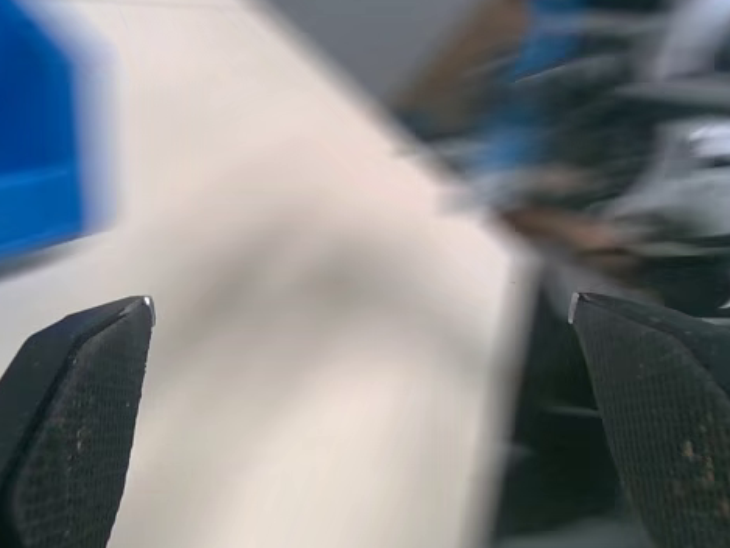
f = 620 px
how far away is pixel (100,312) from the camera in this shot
8.6 centimeters.

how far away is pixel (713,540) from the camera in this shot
7.1 centimeters.

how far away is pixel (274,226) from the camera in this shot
36.5 centimeters.

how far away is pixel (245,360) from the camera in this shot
27.1 centimeters.

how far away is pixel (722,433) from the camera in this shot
7.0 centimeters.

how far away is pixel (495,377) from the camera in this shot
42.1 centimeters.

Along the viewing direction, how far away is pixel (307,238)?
38.1 centimeters.

